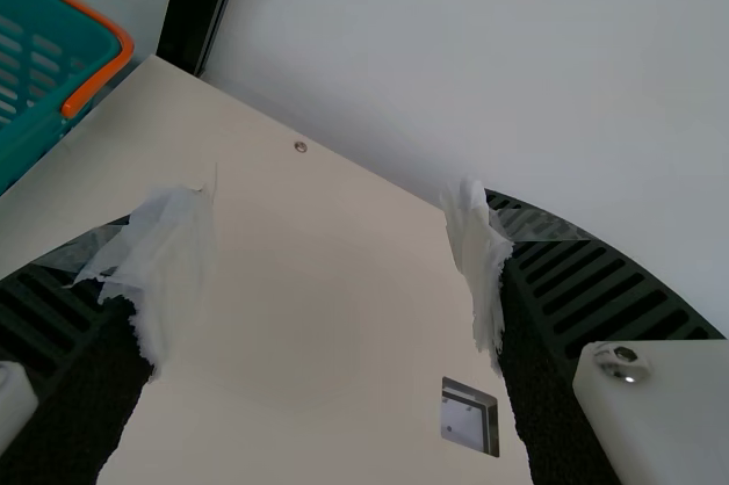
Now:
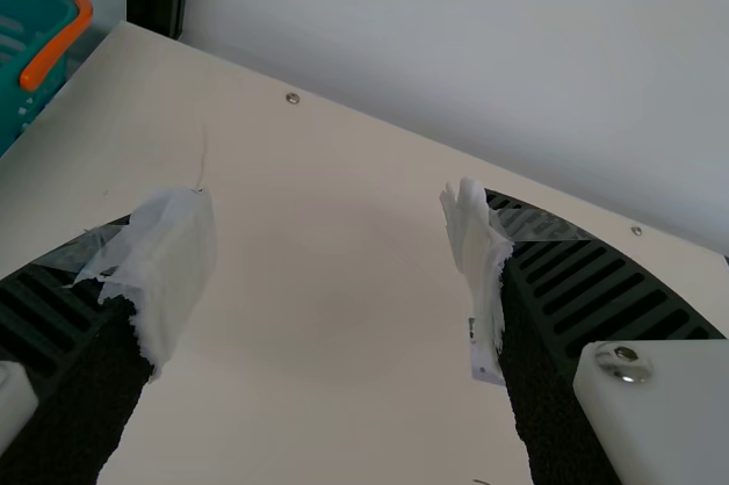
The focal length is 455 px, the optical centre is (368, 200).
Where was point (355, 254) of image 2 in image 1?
[343, 303]
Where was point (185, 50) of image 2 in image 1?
[204, 87]
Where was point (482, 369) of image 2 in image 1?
[449, 428]
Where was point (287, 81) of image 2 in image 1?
[296, 129]
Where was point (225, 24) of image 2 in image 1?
[247, 69]
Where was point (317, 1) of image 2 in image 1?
[336, 61]
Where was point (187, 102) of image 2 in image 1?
[203, 139]
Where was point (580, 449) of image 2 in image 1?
on the gripper
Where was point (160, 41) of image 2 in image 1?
[183, 76]
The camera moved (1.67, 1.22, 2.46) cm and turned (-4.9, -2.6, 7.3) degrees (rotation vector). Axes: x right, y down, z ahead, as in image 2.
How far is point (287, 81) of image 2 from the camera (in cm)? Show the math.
Match in image 1: (296, 129)
Lens distortion: small
With the camera's turn undone = (296, 129) rotated by (4.9, 2.6, -7.3) degrees = (305, 98)
Shift in x = 305 - 287 = 18 px
Pixels from centre = 305 - 368 = -63 px
Depth = (focal length × move right - pixels from centre × move ahead) / shift = (455 × 1.67 - (-63) × 2.46) / 18 = (759.85 - (-154.98)) / 18 = 914.83 / 18 = 50.8 cm
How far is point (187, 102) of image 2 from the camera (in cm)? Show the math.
Match in image 1: (203, 139)
Lens distortion: small
With the camera's turn undone = (203, 139) rotated by (4.9, 2.6, -7.3) degrees = (215, 120)
Shift in x = 215 - 187 = 28 px
Pixels from centre = 215 - 368 = -153 px
Depth = (focal length × move right - pixels from centre × move ahead) / shift = (455 × 1.67 - (-153) × 2.46) / 28 = (759.85 - (-376.38)) / 28 = 1136.23 / 28 = 40.6 cm
